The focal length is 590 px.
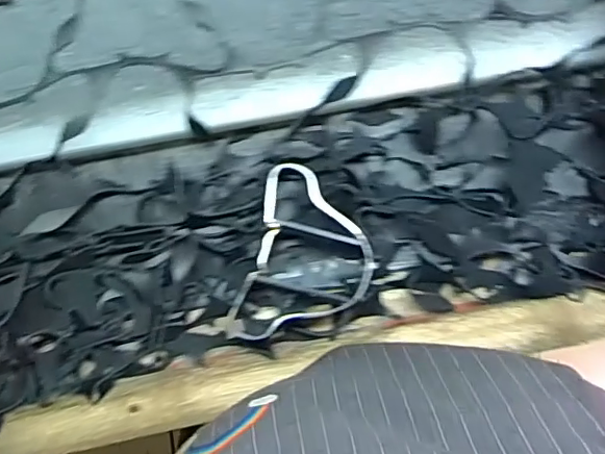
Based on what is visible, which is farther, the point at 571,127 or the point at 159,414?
the point at 571,127

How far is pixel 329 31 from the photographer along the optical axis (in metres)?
0.479

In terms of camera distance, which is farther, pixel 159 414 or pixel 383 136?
pixel 383 136

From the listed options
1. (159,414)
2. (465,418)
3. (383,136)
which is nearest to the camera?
(465,418)

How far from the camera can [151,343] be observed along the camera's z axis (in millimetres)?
481

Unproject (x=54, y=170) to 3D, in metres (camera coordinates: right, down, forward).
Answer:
(-0.214, -0.049, 0.511)

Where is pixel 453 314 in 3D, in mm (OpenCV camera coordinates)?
(123, 72, 481)

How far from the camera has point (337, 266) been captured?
499 mm

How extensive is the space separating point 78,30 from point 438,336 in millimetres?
379

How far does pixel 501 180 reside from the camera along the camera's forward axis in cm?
49.8

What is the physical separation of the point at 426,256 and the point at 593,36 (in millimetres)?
224

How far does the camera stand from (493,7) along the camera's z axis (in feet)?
1.593

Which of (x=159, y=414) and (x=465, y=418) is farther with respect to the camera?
(x=159, y=414)

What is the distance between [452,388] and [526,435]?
46 millimetres

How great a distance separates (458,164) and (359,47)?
0.433ft

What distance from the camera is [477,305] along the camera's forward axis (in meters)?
0.490

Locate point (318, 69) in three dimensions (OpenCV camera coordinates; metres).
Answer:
(0.013, -0.128, 0.481)

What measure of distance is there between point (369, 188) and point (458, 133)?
9.8 cm

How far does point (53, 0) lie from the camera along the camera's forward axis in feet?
1.560

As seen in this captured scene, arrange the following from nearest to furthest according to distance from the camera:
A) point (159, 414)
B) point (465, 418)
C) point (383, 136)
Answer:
1. point (465, 418)
2. point (159, 414)
3. point (383, 136)

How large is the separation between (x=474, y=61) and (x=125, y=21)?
28.5 cm

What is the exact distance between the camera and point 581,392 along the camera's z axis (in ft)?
0.971

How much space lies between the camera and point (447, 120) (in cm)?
51.2
